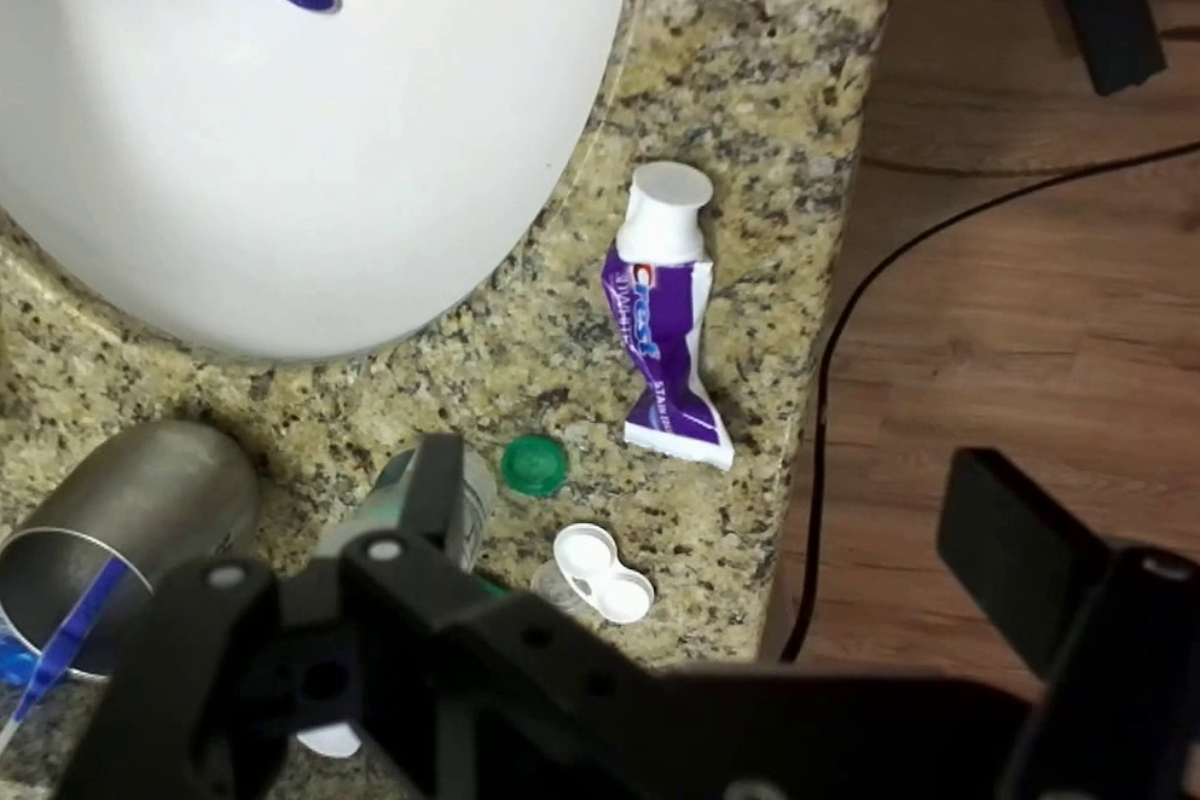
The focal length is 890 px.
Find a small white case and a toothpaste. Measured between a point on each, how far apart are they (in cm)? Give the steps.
Small white case: pixel (604, 574), depth ≈ 45.2 cm
Toothpaste: pixel (661, 328), depth ≈ 36.8 cm
Gap across the image ≈ 12.3 cm
Depth gap = 45.2 − 36.8 = 8.4 cm
Straight-line distance = √(gap across the image² + depth gap²) = √(12.3² + 8.4²) = 14.9 cm
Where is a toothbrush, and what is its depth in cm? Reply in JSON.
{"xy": [76, 620], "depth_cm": 40.9}
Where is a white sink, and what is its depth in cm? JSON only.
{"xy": [296, 197], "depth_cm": 41.9}
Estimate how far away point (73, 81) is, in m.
0.425
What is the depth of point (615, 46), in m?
0.353
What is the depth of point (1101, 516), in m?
1.449
